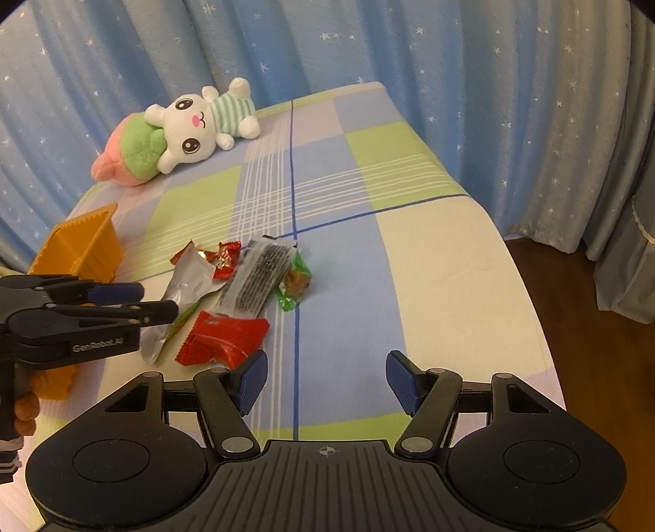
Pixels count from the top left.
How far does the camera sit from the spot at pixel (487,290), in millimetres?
Its depth is about 198 millimetres.
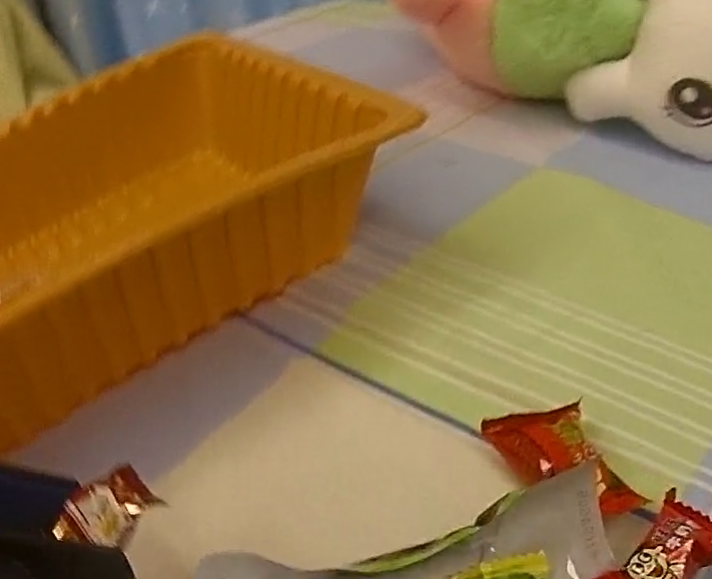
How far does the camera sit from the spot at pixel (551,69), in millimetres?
Its depth is about 409 millimetres.
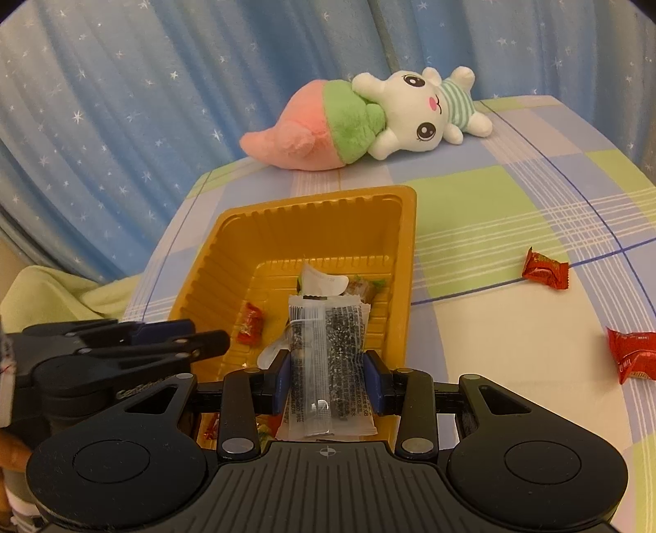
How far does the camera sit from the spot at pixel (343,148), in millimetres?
Its depth is about 366 millimetres.
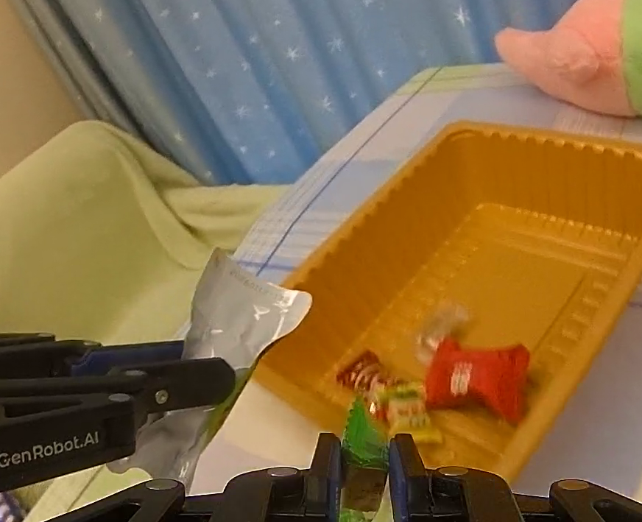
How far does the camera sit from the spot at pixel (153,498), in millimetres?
Its depth is about 82 millimetres.
